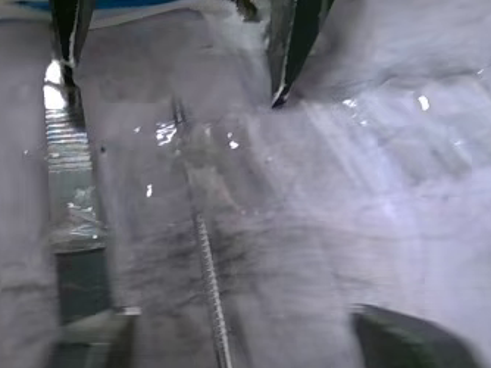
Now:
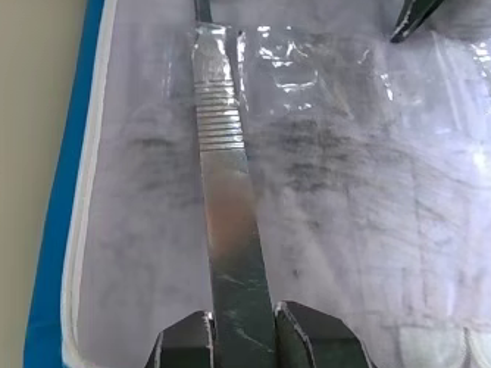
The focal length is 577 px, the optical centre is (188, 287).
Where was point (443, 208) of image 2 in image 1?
[367, 272]
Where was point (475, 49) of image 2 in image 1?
[349, 106]
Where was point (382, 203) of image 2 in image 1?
[299, 290]
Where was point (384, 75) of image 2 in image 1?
[264, 151]
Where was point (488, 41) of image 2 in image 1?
[360, 97]
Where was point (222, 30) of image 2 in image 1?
[81, 143]
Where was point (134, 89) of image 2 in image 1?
out of view
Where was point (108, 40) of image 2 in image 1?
out of view
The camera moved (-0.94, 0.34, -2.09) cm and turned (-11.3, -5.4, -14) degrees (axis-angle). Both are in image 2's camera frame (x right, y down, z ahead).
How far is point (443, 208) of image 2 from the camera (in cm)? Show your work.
Same point in image 1: (367, 272)
Lens distortion: small
Corrected for the turn = (367, 272) rotated by (11.3, 5.4, 14) degrees = (444, 208)
Parallax in x = 444 - 443 = 1 px, too small to triangulate
Depth by eye ≈ 12.8 cm
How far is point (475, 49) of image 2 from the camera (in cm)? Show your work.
Same point in image 1: (349, 106)
Lens distortion: too large to triangulate
Depth by eye ≈ 14.9 cm
